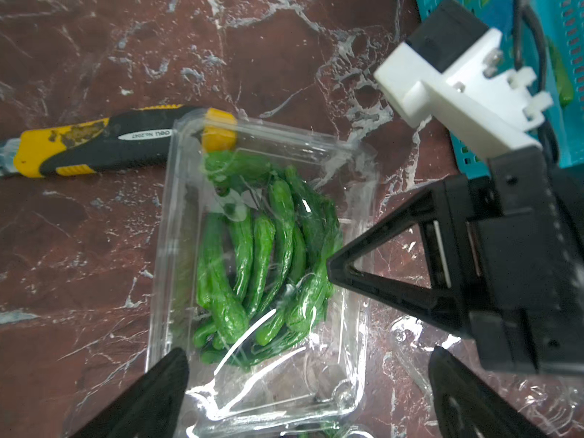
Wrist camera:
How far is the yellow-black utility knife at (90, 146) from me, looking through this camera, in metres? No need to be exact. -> 0.17 metres
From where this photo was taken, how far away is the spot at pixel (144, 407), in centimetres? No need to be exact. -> 7 centimetres
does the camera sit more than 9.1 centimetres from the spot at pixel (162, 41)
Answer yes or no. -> yes
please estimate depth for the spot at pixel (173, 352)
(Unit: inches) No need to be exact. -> 4 inches
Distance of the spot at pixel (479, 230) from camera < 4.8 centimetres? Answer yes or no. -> no
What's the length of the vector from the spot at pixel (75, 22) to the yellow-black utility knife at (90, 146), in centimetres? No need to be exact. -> 9 centimetres
